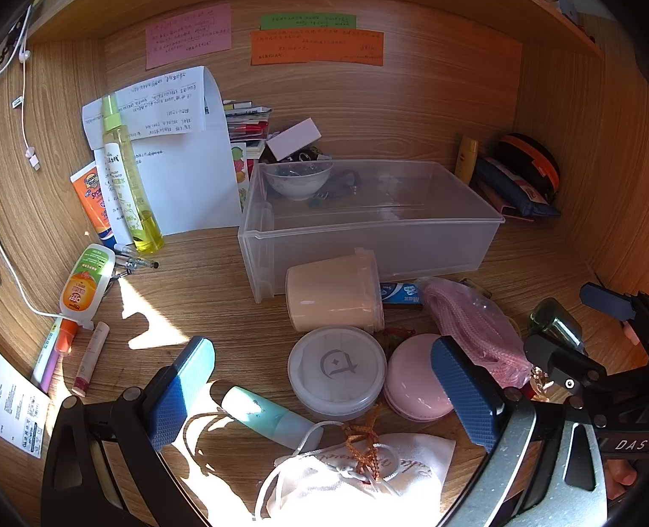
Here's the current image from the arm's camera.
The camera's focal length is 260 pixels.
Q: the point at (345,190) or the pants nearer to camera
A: not in this picture
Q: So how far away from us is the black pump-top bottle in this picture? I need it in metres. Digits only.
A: no black pump-top bottle in this image
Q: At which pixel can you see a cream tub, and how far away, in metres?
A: (333,293), 0.182 m
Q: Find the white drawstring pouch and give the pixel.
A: (355,478)
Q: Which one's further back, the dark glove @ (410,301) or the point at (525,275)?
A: dark glove not found
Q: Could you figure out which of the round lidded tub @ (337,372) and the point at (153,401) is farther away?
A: round lidded tub @ (337,372)
